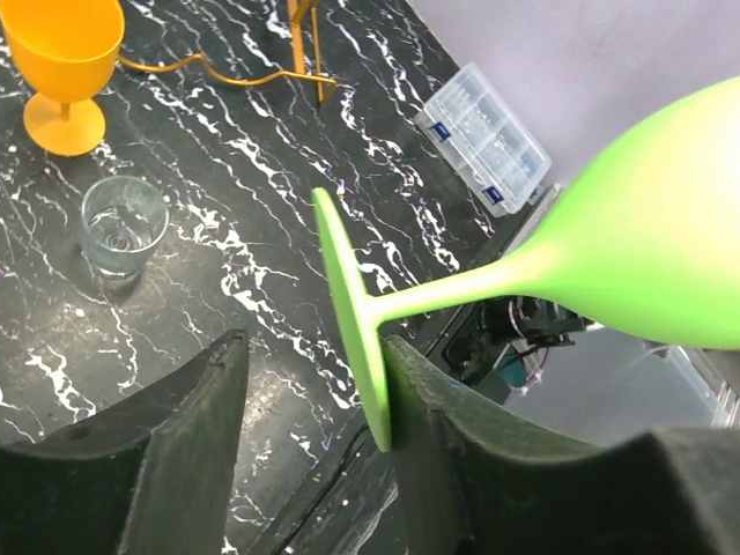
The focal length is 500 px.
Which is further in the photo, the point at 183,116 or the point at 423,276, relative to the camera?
the point at 423,276

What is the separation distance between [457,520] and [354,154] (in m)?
0.62

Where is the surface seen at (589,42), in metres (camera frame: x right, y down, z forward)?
(0.286, -0.310, 0.688)

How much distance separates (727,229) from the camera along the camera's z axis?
12.3cm

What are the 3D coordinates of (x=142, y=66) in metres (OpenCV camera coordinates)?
(-0.252, -0.235, 0.531)

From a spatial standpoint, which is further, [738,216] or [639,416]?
[639,416]

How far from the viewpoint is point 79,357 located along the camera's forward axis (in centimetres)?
43.9

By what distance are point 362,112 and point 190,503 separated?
2.162 ft

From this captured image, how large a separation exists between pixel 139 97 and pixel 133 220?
16.8 centimetres

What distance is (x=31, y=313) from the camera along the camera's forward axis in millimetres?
427

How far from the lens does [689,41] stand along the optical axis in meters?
0.63

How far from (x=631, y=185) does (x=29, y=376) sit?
0.48 meters

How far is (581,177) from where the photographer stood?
14.5cm

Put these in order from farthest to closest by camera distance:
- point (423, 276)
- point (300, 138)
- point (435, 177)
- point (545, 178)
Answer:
1. point (545, 178)
2. point (435, 177)
3. point (423, 276)
4. point (300, 138)

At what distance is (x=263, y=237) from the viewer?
22.27 inches

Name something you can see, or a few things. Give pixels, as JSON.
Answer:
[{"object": "orange glass", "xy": [64, 52]}, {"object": "clear parts box", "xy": [486, 137]}]

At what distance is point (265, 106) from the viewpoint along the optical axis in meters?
0.61

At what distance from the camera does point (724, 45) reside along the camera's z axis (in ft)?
2.02
